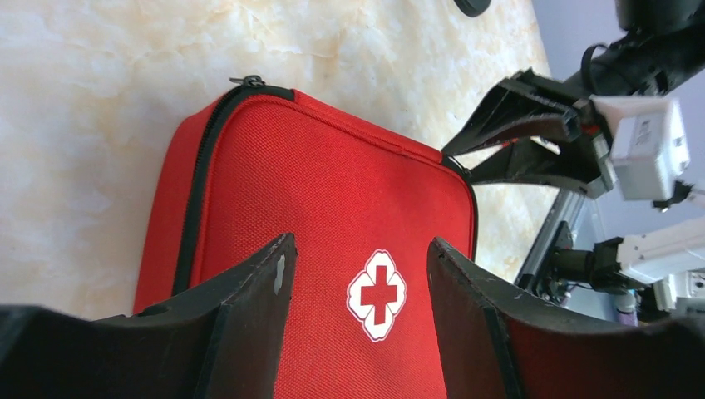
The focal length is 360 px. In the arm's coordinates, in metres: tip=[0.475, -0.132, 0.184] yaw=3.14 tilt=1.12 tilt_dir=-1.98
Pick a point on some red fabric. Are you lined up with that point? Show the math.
Red fabric: pixel (319, 176)
Spot straight below the gripper: (222, 241)
Error right in the image ≈ 0.024 m
Error up in the image ≈ 0.041 m
Image right, in the arm's axes = (cos(yaw), sin(yaw)) = (cos(3.14), sin(3.14)) = (-1.000, 0.002)
Image up, in the arm's axes = (-sin(yaw), cos(yaw)) = (-0.002, -1.000)
Move = error right · image right + error up · image up = 0.024 · (-1.000, 0.002) + 0.041 · (-0.002, -1.000) = (-0.024, -0.041) m
Goal = tip + move = (0.475, -0.132) + (-0.024, -0.041) = (0.451, -0.173) m
Distance to move = √((-0.024)² + (-0.041)²) = 0.048 m
Lined up (within 0.02 m)? 0.048 ≥ 0.02, so no
